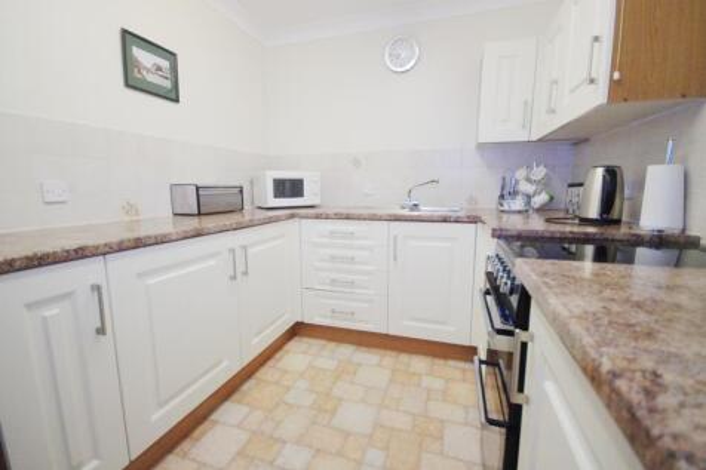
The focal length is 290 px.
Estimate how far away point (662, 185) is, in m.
1.019
